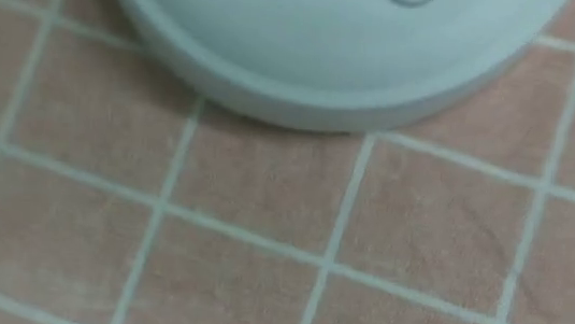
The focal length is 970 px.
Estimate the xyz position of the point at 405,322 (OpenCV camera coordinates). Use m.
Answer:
(0.032, 0.043, 0.264)

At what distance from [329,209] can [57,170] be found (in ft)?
0.247

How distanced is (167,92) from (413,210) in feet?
0.247

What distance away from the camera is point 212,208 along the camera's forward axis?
0.872 feet

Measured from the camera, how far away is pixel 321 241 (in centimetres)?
26.7

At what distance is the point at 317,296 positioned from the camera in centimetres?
26.3

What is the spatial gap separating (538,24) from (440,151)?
4.1 centimetres

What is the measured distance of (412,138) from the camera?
0.906 feet

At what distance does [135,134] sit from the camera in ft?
0.880

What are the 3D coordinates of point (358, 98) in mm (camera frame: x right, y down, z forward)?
(18, -16, 250)

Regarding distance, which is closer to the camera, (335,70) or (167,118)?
(335,70)

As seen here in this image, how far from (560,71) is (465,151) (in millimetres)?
35

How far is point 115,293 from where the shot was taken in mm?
257

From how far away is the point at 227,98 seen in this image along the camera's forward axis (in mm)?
260

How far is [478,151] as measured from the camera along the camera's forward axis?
0.910 feet

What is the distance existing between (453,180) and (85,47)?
108 mm

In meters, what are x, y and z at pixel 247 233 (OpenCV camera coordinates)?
(-0.011, 0.019, 0.265)

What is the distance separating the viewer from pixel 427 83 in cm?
25.3

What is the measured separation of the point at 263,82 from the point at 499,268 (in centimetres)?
8.3
